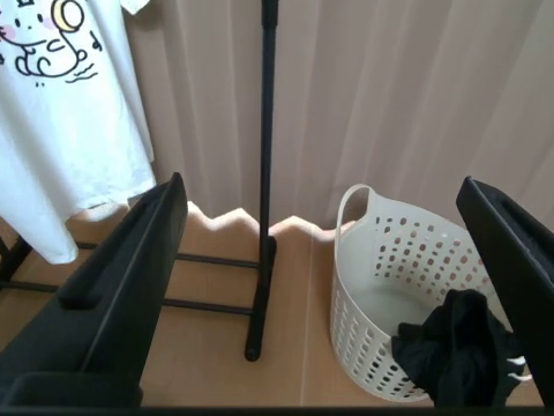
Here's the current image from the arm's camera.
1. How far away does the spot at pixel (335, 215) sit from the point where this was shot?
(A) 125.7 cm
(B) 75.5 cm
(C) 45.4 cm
A
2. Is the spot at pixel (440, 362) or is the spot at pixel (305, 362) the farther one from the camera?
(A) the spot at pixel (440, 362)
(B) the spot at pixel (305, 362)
B
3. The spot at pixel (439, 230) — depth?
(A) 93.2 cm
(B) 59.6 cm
A
